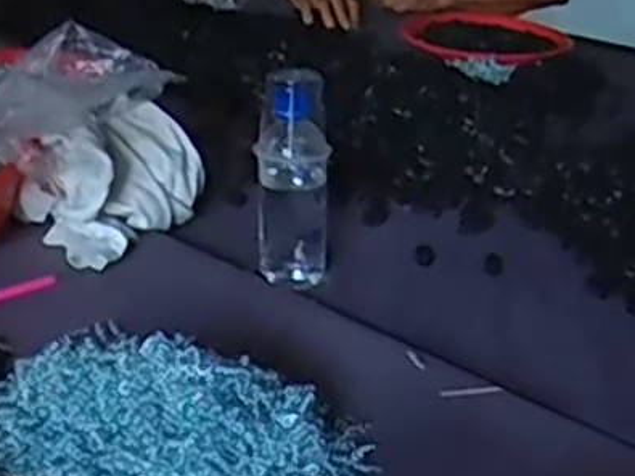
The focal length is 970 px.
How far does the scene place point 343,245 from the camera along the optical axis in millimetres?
940

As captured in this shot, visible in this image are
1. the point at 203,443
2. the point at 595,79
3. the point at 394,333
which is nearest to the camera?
the point at 203,443

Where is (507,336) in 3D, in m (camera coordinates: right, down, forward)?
(0.157, 0.082, 0.793)

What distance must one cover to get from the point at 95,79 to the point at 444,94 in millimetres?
459

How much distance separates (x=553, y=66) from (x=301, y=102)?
71.4 cm

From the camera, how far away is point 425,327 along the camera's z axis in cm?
79.4

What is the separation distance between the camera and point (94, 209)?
857 mm

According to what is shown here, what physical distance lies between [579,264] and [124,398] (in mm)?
491

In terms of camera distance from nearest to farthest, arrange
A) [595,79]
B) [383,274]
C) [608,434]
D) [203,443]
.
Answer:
[203,443]
[608,434]
[383,274]
[595,79]

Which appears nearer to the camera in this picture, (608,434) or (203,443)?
(203,443)

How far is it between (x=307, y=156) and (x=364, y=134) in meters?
0.297

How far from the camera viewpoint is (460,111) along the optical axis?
1.130 m

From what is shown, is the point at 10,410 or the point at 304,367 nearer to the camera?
the point at 10,410

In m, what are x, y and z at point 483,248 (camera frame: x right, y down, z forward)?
(0.166, 0.010, 0.959)

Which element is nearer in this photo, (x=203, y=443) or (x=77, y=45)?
(x=203, y=443)

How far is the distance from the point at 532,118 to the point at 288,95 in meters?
0.635

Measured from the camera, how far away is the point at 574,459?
671 mm

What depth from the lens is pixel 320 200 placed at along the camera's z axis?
0.869 m

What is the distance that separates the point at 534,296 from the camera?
871 mm

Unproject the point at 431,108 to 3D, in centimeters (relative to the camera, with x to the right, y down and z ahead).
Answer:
(13.5, -15.2, 113.3)

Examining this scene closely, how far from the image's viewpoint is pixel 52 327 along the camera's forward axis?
83.7 centimetres

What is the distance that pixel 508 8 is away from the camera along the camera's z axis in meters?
1.689

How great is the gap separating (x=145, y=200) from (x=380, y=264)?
22.5 cm
